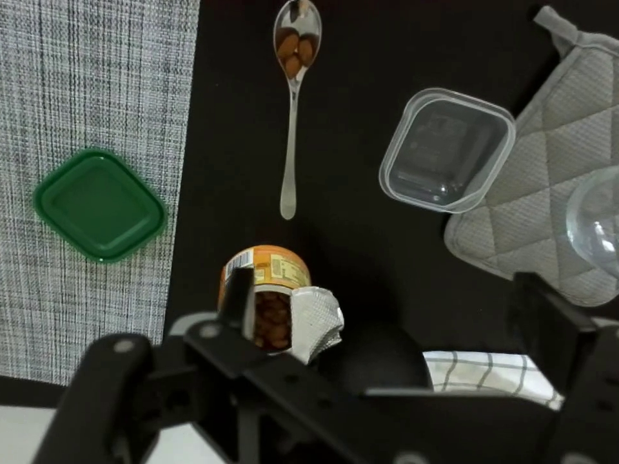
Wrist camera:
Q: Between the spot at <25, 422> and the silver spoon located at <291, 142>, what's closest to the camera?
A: silver spoon located at <291, 142>
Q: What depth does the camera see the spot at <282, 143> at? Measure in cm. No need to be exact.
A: 38
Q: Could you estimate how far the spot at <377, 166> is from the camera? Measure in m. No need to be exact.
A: 0.39
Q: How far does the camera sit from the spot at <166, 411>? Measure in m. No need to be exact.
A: 0.11
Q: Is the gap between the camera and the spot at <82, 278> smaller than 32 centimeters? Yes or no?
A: no
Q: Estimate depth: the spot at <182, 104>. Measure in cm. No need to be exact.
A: 35
